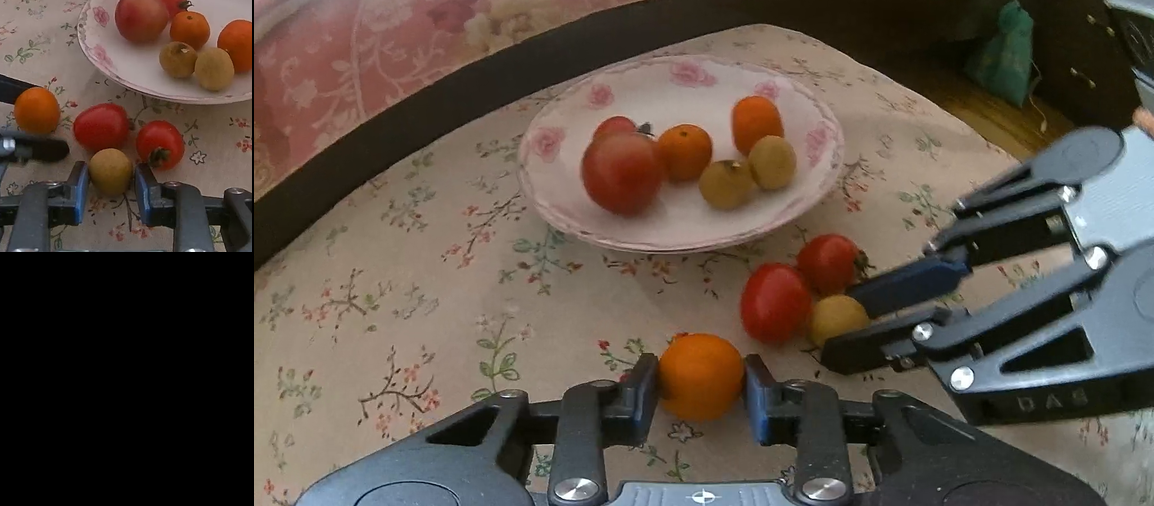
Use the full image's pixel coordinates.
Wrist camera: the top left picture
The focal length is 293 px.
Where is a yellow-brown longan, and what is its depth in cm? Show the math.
Position in the image: (110, 171)
Edges: (95, 187), (127, 156)
Size in pixels = √((127 - 95)² + (187 - 156)²) = 45 px
Actual size ≈ 2.4 cm
Distance = focal length × actual size / size in pixels = 293 × 2.4 / 45 = 15.6 cm
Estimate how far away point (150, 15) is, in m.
0.21
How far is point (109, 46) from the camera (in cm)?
22.8
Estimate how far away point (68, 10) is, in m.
0.29
